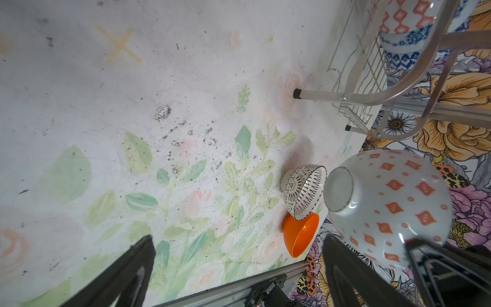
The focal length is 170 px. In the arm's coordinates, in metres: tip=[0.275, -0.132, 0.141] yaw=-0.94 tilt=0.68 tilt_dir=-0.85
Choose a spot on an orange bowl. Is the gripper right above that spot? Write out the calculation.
Orange bowl: at (299, 230)
Spot straight below the gripper: (161, 157)
Gap right in the picture ≈ 0.242 m
Gap up in the picture ≈ -0.227 m
Picture right, in the arm's axes = (cos(yaw), sin(yaw)) = (cos(-0.94), sin(-0.94)) = (0.590, -0.808)
Picture up, in the arm's axes = (-sin(yaw), cos(yaw)) = (0.808, 0.590)
Move = gap right × picture right + gap up × picture up = 0.242 × (0.590, -0.808) + (-0.227) × (0.808, 0.590) = (-0.041, -0.329) m
Goal = tip + move = (0.275, -0.132) + (-0.041, -0.329) = (0.234, -0.461) m
Distance to move = √((-0.041)² + (-0.329)²) = 0.332 m
Lined up (within 0.02 m)? 0.332 ≥ 0.02, so no
